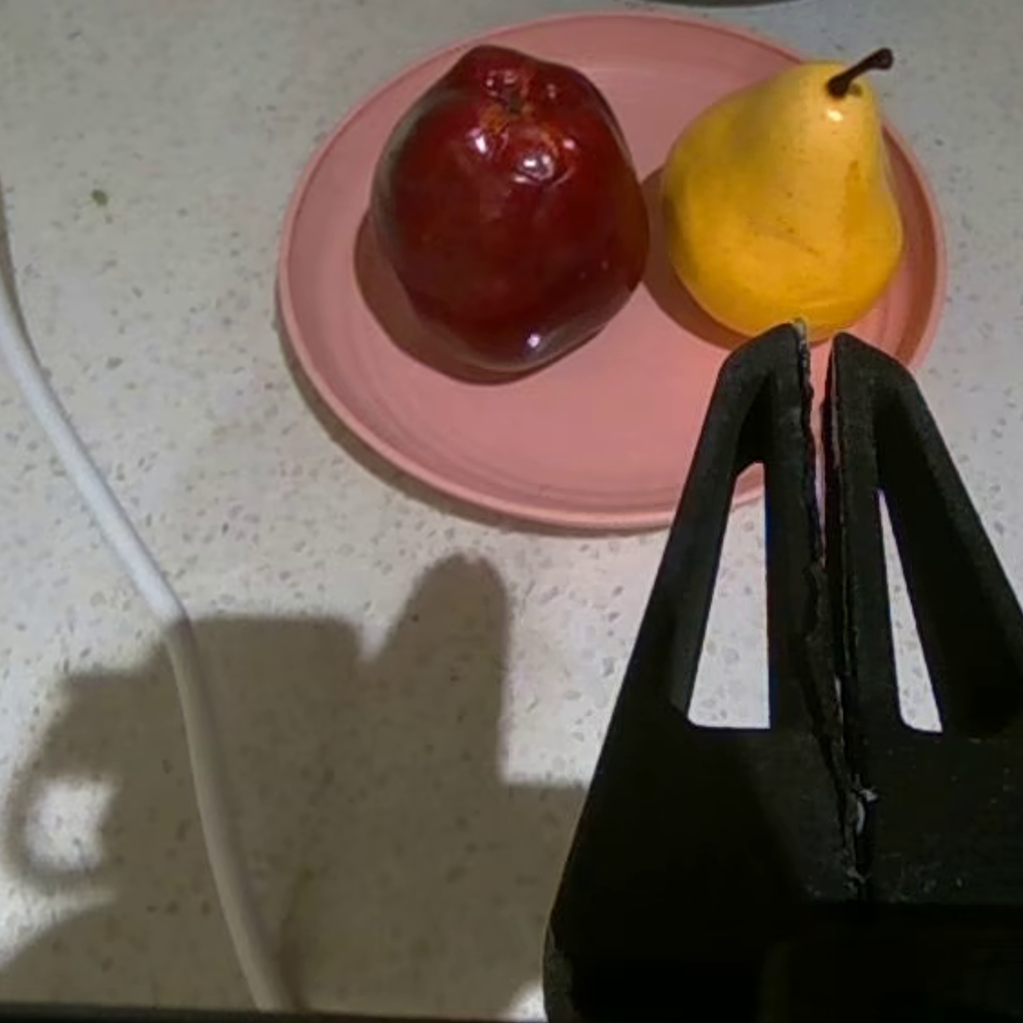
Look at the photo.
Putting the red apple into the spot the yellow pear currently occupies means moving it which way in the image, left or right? right
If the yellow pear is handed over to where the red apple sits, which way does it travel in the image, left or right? left
